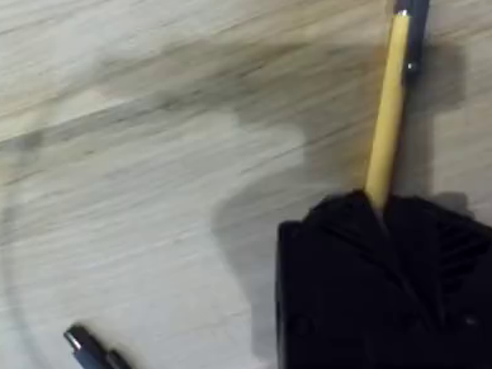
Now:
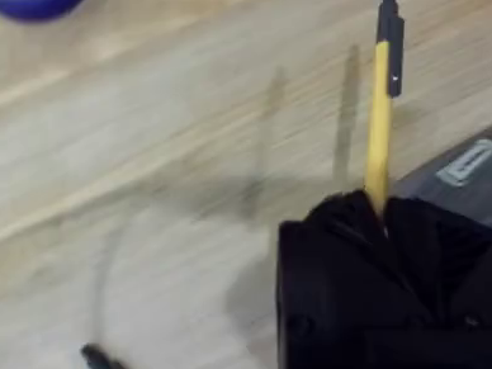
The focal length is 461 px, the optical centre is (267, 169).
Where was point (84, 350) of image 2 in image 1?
[70, 331]
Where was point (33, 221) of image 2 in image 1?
out of view
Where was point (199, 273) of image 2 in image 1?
[245, 244]
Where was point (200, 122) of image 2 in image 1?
[271, 9]
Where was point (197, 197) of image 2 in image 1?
[252, 130]
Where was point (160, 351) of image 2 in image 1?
[178, 344]
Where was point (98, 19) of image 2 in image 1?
out of view
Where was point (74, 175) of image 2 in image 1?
[62, 71]
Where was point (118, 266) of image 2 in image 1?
[125, 220]
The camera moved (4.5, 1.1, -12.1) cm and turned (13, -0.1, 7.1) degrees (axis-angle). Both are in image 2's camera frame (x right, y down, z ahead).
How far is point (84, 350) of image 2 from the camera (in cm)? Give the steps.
Match in image 1: (70, 331)
Lens distortion: small
With the camera's turn undone = (70, 331) rotated by (-13, 0.1, -7.1) degrees = (78, 488)
Disparity in y = 488 - 350 = 138 px
Pixels from centre = 488 - 169 = 319 px
Depth = (focal length · move down - pixels from centre · move ahead) / disparity = (461 · 1.1 - 319 · (-12.1)) / 138 = (507.1 - (-3859.9)) / 138 = 4367 / 138 = 31.6 cm
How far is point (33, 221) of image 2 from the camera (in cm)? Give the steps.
Match in image 1: out of view, so can't triangulate
Estimated depth ≈ 33.2 cm
